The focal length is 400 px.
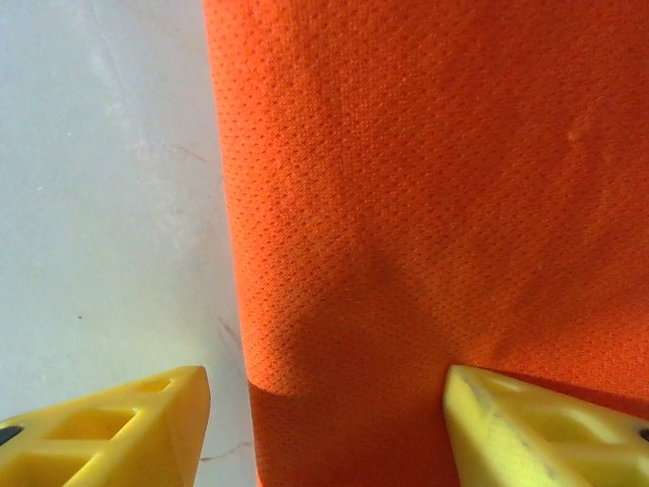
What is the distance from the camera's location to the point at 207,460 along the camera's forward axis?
110mm

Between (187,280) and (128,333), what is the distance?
0.075 feet

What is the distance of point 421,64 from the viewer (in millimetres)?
68

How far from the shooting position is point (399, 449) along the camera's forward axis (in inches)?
3.77

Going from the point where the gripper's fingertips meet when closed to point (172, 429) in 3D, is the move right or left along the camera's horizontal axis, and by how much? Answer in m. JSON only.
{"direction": "left", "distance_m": 0.030}

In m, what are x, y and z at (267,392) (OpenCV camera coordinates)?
(-0.012, 0.033, 0.088)

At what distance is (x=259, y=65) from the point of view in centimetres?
6.6

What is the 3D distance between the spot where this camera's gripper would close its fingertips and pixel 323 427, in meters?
0.009

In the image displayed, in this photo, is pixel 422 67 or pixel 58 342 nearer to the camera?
pixel 422 67

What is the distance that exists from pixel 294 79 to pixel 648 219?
0.074 meters

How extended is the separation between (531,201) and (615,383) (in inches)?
1.93

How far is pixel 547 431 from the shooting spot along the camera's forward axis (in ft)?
0.238

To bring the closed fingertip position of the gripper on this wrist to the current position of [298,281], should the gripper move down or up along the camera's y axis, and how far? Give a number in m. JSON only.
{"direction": "up", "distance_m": 0.026}

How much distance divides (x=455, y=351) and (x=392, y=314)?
0.018 metres

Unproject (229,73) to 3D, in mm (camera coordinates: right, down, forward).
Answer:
(-16, -29, 68)

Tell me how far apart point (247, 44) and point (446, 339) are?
0.229ft

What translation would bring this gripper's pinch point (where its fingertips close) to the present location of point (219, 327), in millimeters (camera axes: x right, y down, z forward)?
(-26, -14, 2)

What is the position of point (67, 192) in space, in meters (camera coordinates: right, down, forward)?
(-0.057, -0.011, 0.088)

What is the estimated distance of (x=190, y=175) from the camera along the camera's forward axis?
8.4cm

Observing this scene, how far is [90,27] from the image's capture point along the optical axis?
0.249 feet

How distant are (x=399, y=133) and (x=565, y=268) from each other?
0.148ft

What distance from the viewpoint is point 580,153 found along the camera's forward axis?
0.074 meters

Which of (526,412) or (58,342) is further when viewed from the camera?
(58,342)

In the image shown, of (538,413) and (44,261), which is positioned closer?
(538,413)

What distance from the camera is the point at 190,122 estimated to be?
0.263 feet
